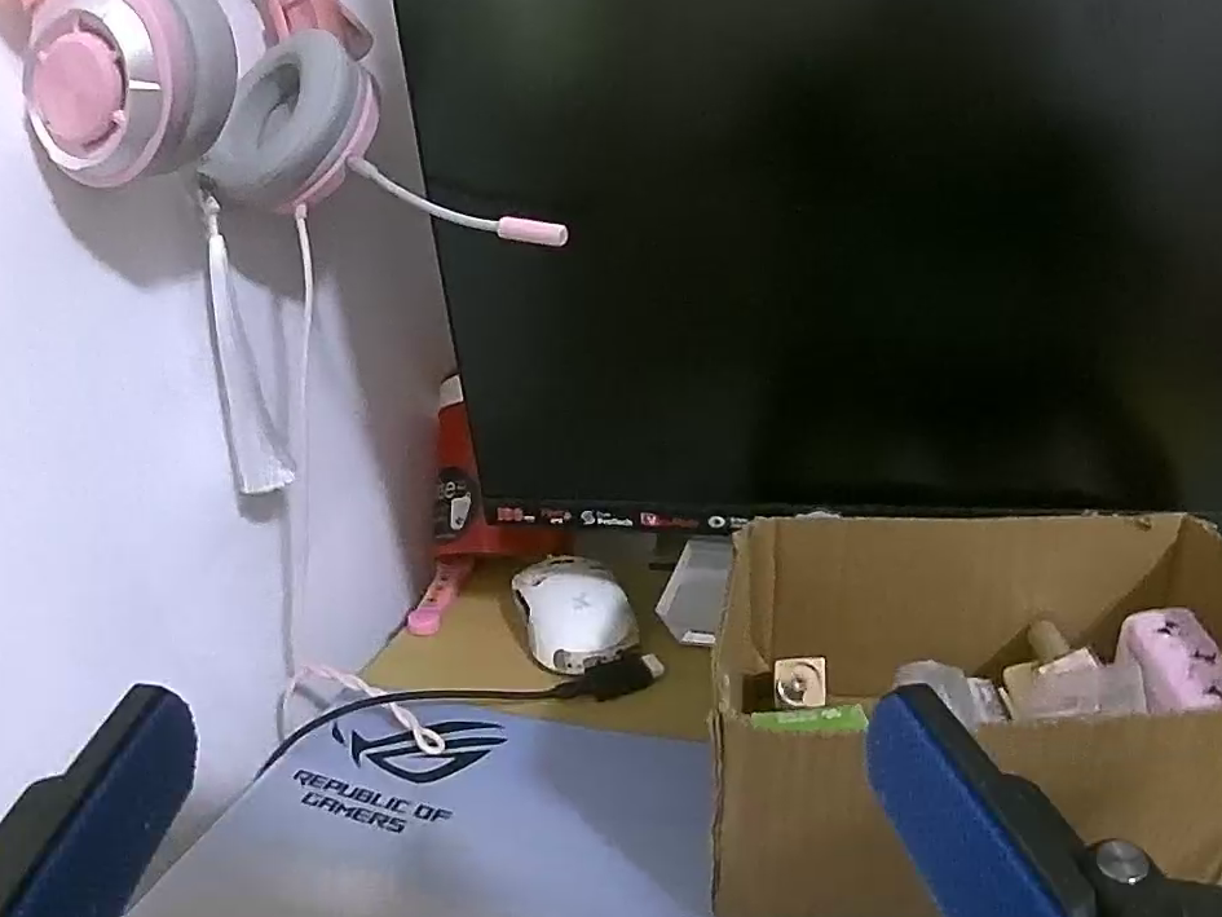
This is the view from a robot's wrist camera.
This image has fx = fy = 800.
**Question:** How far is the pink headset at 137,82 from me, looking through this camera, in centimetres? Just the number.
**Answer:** 24.5

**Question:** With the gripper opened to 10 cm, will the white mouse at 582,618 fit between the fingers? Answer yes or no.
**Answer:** Yes.

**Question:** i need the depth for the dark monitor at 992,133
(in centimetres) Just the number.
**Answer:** 26.0

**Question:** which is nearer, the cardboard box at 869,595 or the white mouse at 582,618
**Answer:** cardboard box

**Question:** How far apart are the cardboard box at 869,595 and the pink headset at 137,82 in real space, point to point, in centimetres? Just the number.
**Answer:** 37.9

